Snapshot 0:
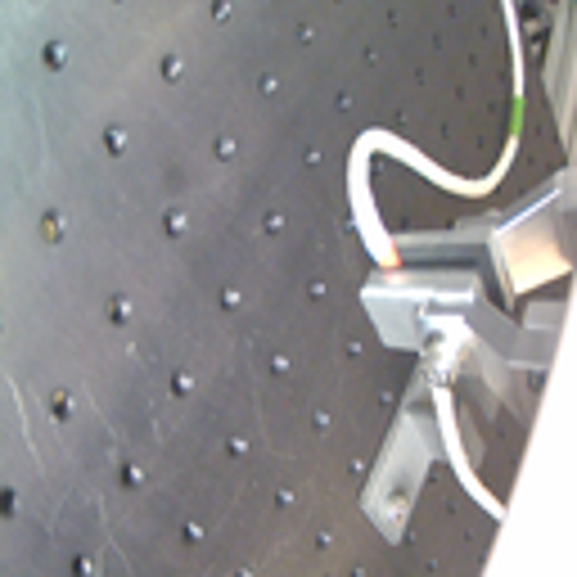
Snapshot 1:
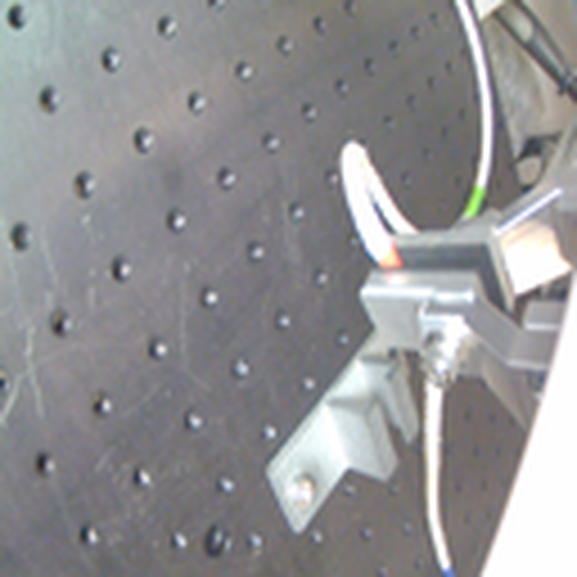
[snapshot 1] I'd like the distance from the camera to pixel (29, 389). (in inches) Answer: 5.2 in.
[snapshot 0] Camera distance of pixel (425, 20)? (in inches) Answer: 8.1 in.
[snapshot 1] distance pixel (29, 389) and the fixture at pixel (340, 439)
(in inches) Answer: 5.2 in.
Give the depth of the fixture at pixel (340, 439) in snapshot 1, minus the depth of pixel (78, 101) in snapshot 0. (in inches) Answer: 3.8 in.
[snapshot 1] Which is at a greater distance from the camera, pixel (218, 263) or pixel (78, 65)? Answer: Pixel (218, 263).
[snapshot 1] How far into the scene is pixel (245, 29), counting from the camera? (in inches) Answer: 7.2 in.
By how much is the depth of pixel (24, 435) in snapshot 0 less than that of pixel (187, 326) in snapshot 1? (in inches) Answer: 2.5 in.
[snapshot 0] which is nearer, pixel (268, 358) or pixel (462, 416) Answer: Pixel (268, 358).
